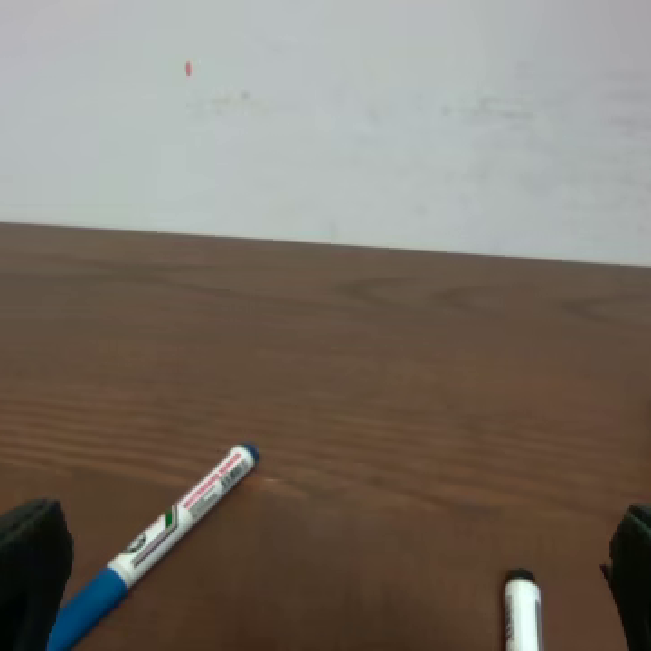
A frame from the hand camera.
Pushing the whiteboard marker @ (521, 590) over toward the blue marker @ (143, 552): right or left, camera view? Left.
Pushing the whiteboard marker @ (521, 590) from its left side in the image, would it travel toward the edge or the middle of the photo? The edge.
